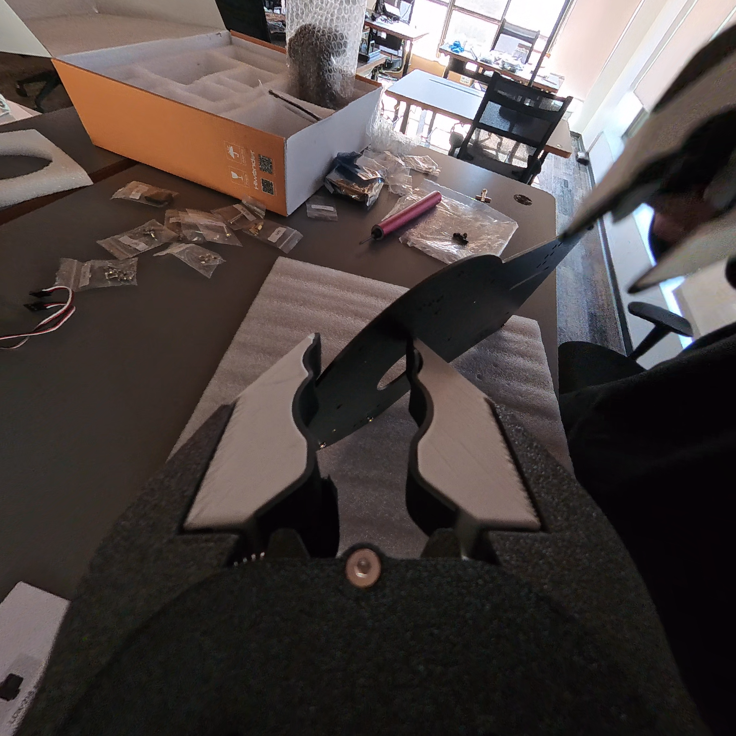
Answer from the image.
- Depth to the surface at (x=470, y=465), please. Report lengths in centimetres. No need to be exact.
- 7 centimetres
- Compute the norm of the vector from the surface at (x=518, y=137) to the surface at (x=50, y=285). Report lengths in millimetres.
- 2361 millimetres
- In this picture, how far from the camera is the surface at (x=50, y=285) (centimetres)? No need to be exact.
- 28 centimetres
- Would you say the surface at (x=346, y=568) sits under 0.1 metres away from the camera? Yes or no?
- yes
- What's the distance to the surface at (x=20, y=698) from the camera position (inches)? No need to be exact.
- 6 inches
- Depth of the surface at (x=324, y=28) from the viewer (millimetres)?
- 472 millimetres
